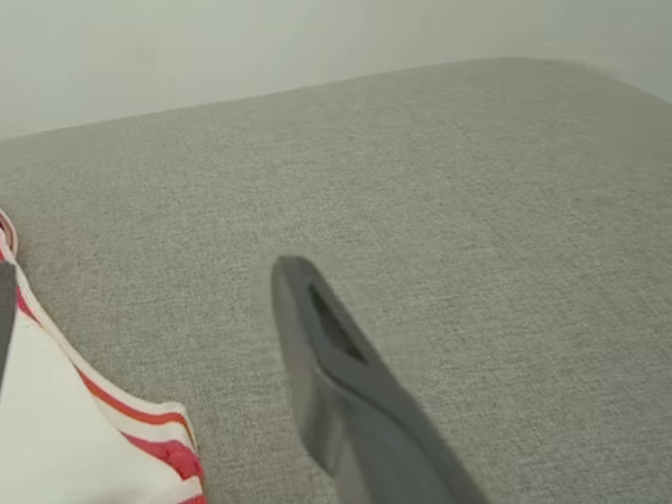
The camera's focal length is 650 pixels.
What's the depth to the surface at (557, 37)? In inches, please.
approx. 28.5 in
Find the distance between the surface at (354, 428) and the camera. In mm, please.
approx. 82 mm
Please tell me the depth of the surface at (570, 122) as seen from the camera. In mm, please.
approx. 415 mm
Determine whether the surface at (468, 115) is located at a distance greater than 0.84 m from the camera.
no
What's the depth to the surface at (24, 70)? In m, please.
approx. 0.579 m
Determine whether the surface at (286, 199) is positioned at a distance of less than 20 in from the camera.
yes
